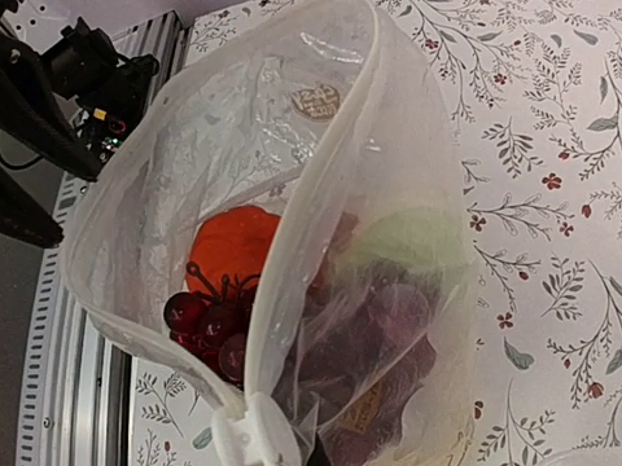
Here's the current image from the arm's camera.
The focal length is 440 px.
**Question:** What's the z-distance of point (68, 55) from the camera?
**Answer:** It's 40.9 cm away.

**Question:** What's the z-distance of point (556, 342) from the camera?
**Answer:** It's 28.1 cm away.

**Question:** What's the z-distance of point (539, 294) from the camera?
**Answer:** It's 30.0 cm away.

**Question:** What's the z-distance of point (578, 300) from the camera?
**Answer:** It's 28.8 cm away.

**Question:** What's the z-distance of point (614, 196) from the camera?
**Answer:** It's 31.3 cm away.

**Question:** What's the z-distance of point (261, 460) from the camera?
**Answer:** It's 6.8 cm away.

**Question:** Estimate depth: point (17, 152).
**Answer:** 57.4 cm.

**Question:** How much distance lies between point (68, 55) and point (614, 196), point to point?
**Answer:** Looks like 55.8 cm.

